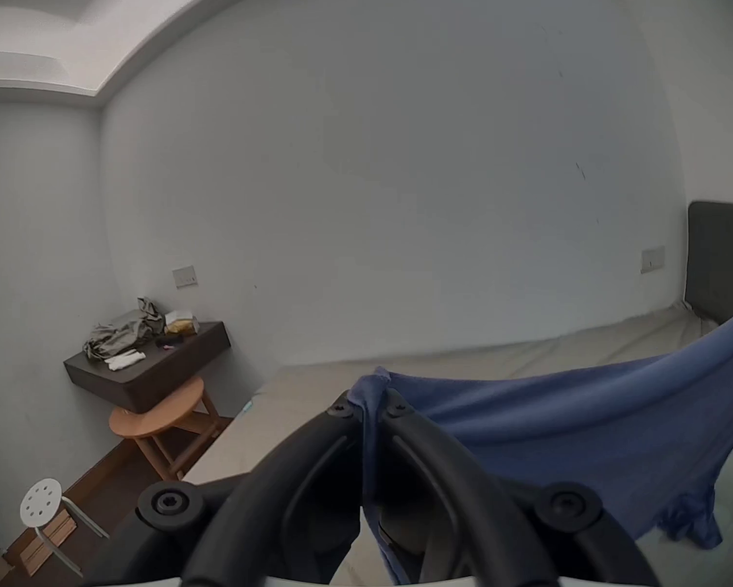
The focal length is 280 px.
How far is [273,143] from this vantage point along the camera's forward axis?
94.2 cm

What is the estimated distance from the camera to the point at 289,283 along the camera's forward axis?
1104mm

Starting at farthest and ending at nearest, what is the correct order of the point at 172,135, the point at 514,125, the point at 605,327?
the point at 172,135, the point at 605,327, the point at 514,125

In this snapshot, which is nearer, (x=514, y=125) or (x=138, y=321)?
(x=514, y=125)

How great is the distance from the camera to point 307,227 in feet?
3.340

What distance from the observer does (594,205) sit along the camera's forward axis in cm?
77.3

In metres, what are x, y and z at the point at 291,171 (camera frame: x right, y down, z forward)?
(-0.289, -0.462, 0.964)

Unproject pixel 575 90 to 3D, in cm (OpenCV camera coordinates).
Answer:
(79.9, -75.2, 64.7)

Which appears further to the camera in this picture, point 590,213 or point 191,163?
point 191,163

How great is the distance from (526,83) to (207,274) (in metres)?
1.580

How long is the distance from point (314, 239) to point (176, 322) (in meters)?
0.760

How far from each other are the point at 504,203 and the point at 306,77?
35.18 inches

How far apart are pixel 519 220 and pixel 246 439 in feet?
3.885

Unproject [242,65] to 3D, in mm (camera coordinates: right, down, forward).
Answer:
(-558, -988, 853)

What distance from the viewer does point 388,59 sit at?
2.505 feet

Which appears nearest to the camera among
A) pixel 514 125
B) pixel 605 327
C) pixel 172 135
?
pixel 514 125

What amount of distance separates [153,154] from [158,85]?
428 mm

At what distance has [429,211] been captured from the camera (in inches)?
36.02

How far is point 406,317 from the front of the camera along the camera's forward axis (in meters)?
1.050

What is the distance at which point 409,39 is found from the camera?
722 millimetres

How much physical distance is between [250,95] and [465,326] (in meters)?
1.300

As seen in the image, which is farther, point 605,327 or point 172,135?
point 172,135

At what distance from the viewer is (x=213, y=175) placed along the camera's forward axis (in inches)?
40.52
